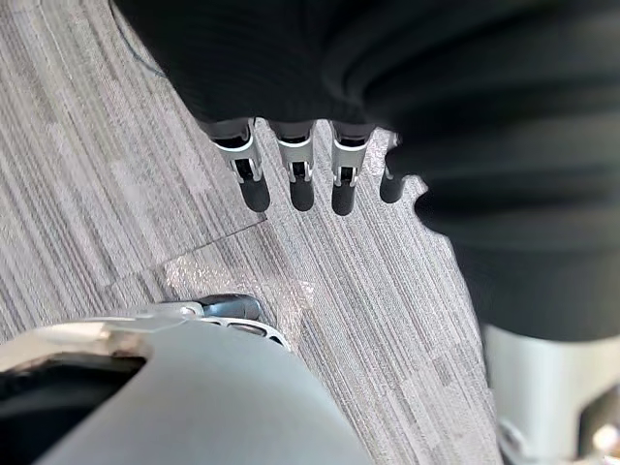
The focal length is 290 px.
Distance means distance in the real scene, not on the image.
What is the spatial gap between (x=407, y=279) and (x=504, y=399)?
602 millimetres

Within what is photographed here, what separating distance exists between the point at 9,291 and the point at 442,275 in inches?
33.07

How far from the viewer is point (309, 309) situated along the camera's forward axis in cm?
60.2

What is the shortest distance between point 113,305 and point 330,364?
16.90 inches

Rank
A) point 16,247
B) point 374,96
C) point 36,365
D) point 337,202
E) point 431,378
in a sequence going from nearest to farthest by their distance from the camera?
point 374,96
point 36,365
point 337,202
point 16,247
point 431,378

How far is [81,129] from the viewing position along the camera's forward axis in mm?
535

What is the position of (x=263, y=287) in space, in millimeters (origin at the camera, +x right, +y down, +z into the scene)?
(-108, 91, 584)

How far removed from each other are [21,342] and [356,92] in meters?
0.170

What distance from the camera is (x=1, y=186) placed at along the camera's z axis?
0.507m

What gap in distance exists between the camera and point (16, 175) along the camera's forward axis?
513mm

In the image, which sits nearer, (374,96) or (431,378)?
(374,96)

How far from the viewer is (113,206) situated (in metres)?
0.539

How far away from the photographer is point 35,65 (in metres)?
0.526

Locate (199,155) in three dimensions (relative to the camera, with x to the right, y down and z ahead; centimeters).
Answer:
(-23.0, -16.6, 56.6)

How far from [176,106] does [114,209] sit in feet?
0.745

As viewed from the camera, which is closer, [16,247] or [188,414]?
[188,414]

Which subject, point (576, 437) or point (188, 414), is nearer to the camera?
point (576, 437)

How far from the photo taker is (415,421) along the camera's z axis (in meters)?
0.648

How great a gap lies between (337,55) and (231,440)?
0.104m

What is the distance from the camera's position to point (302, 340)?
59.8cm

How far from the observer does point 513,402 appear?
0.067 m

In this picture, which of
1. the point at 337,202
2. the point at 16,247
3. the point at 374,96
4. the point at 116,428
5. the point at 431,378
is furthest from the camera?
the point at 431,378

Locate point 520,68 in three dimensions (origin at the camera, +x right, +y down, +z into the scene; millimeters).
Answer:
(30, -26, 43)
